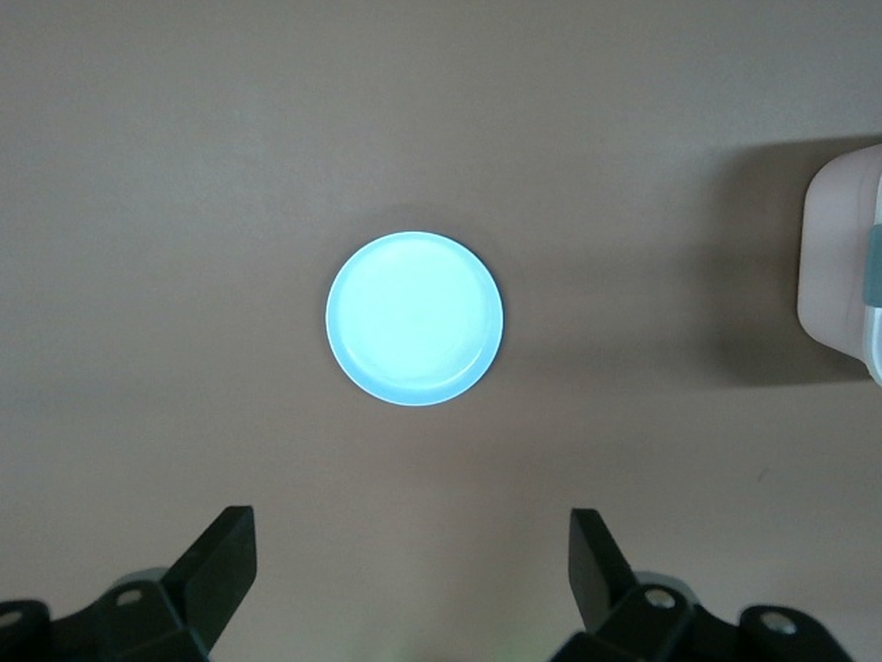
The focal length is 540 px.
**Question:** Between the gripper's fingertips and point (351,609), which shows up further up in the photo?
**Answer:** The gripper's fingertips.

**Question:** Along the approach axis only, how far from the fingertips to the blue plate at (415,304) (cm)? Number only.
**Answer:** 41.6

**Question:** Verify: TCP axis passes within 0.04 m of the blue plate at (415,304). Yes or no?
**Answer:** No.

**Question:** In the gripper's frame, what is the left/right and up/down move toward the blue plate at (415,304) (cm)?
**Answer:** left: 2.2 / up: 6.1

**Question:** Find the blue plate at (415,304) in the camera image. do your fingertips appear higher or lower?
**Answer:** Lower.

